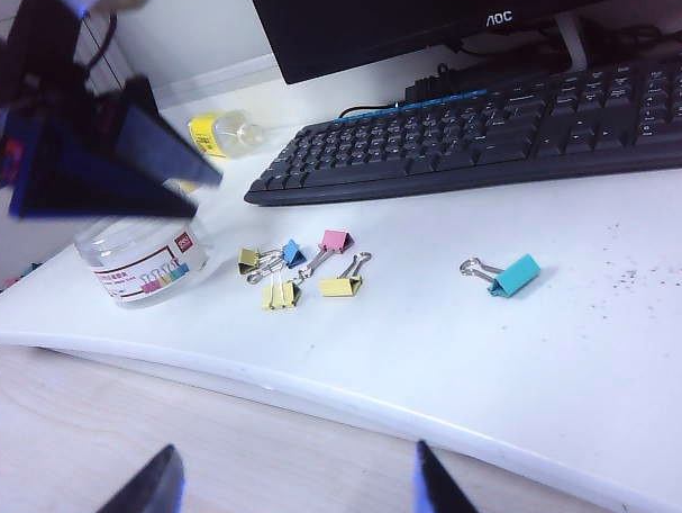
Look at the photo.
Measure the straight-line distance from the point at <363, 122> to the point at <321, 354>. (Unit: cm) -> 32.0 cm.
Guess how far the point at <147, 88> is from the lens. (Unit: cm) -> 33.0 cm.
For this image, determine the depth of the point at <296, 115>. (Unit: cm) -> 76.6 cm.
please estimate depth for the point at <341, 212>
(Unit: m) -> 0.453 m.
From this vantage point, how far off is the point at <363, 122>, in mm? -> 544 mm.
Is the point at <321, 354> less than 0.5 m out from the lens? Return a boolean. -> True
